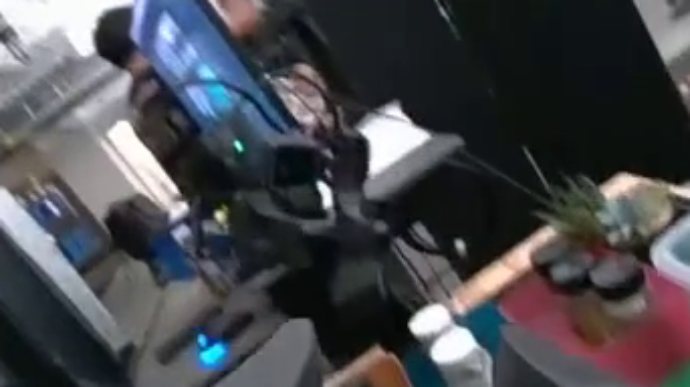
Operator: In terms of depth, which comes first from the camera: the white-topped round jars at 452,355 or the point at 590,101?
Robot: The white-topped round jars at 452,355
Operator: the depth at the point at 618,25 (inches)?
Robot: Approx. 94.4 in
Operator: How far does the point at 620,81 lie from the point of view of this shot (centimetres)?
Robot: Approx. 243.5 cm
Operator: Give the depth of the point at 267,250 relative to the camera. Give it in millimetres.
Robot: Approx. 545 mm
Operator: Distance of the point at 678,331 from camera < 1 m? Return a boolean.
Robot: True
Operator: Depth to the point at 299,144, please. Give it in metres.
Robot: Approx. 0.596 m
